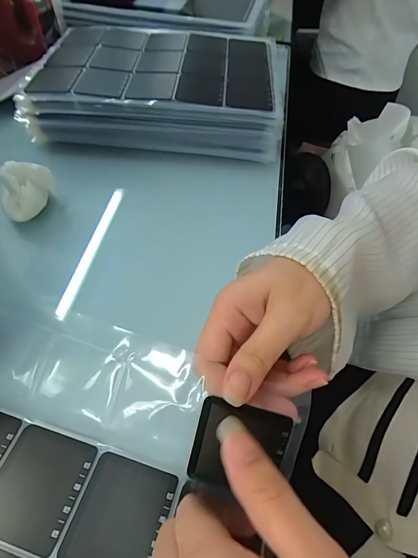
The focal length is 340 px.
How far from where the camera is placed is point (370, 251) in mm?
216

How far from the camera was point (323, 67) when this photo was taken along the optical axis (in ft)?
2.966

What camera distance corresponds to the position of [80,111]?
35.7cm

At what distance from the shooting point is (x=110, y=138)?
1.234 feet

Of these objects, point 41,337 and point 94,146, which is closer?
point 94,146

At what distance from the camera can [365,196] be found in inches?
10.15

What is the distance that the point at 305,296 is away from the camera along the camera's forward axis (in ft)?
0.629

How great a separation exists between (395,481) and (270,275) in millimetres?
206

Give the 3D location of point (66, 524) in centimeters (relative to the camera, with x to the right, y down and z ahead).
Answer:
(-7.9, 13.5, 18.6)

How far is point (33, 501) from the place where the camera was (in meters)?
0.192

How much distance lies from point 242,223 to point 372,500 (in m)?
0.340

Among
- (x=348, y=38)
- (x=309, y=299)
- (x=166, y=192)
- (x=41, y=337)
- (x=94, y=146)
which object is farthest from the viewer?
(x=348, y=38)

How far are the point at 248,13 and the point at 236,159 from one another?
49.5 centimetres

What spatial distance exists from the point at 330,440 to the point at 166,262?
1.082 feet

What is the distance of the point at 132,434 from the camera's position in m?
0.213

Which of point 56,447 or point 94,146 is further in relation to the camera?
point 94,146

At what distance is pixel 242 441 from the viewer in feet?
0.498

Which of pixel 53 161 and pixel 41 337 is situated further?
pixel 41 337

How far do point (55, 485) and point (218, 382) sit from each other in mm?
113

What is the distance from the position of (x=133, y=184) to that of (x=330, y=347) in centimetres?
31.3

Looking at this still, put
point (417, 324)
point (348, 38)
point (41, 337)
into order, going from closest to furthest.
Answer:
point (417, 324)
point (41, 337)
point (348, 38)

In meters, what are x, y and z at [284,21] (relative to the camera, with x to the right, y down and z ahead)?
(0.212, -0.721, 0.946)

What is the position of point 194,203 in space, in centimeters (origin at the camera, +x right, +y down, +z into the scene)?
(-1.9, -10.1, 45.3)
